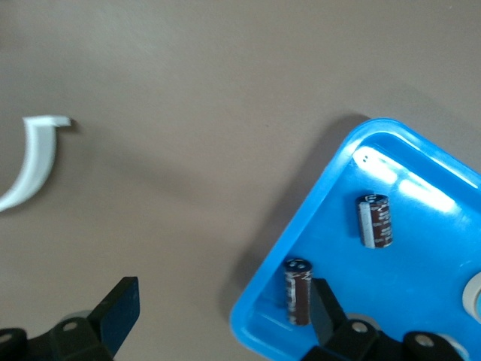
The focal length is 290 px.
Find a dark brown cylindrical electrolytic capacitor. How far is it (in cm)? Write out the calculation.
Pixel: (297, 268)
Endpoints: (297, 258), (302, 325)
Span in pixels = √((302 − 297)² + (325 − 258)²) = 67 px
Real span ≈ 6.7 cm
Distance from the camera = focal length × real span / span in pixels = 290 × 6.7 / 67 = 29.0 cm
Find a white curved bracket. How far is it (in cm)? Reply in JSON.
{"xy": [40, 141], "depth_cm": 26.6}
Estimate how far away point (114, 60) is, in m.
0.271
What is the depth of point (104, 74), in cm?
27.4
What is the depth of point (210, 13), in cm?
26.4
